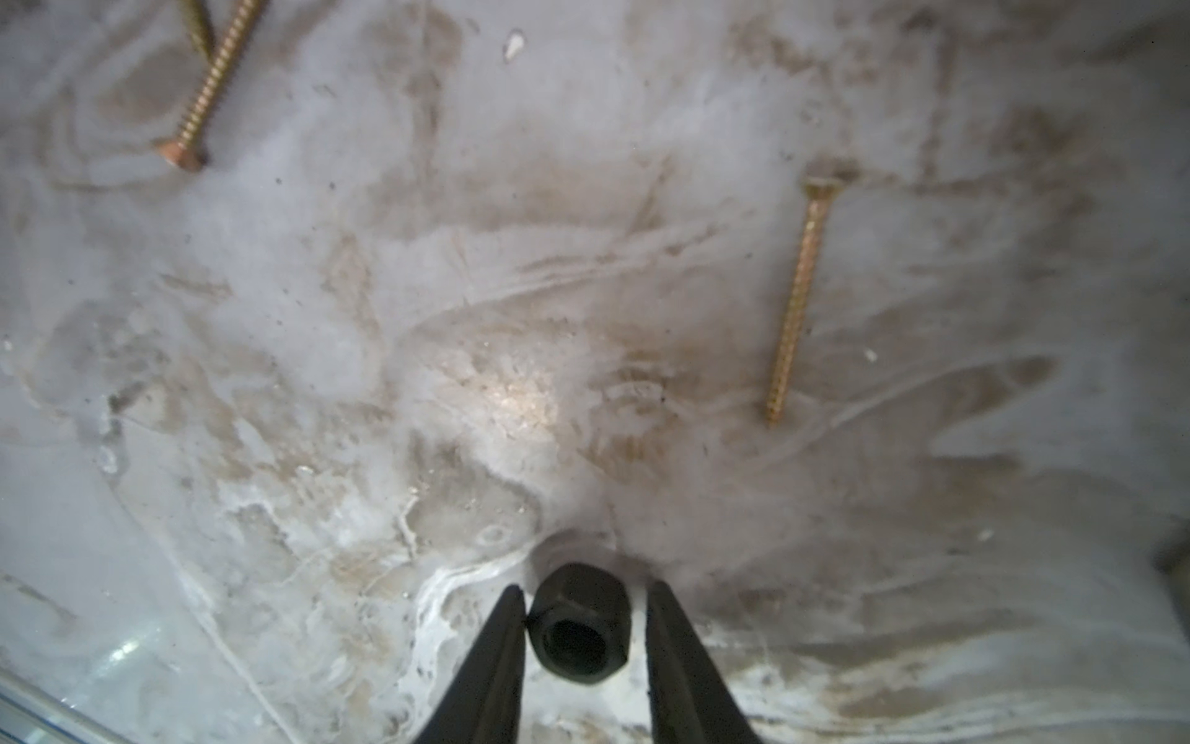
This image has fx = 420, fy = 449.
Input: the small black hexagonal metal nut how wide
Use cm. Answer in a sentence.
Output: A gripper closing on the small black hexagonal metal nut needs an opening of about 2.2 cm.
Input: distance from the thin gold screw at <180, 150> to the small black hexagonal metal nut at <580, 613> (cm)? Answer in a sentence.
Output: Taking depth into account, the thin gold screw at <180, 150> and the small black hexagonal metal nut at <580, 613> are 11.7 cm apart.
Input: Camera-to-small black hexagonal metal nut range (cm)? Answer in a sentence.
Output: From the viewpoint of this photo, the small black hexagonal metal nut is 8.8 cm away.
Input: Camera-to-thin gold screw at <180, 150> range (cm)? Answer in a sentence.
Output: The distance from the camera to the thin gold screw at <180, 150> is 8.1 cm.
